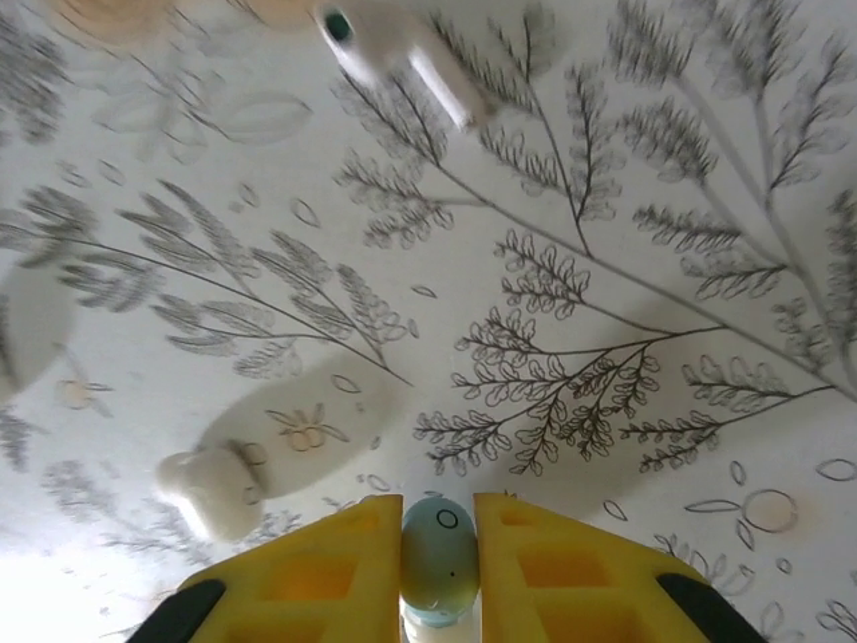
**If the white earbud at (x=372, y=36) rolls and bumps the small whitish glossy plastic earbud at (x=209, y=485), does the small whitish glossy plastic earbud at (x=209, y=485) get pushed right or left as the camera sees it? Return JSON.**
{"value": "left"}

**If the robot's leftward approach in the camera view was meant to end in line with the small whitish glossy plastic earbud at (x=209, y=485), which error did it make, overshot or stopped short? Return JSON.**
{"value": "stopped short"}

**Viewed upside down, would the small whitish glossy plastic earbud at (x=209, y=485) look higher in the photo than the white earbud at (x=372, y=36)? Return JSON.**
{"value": "yes"}

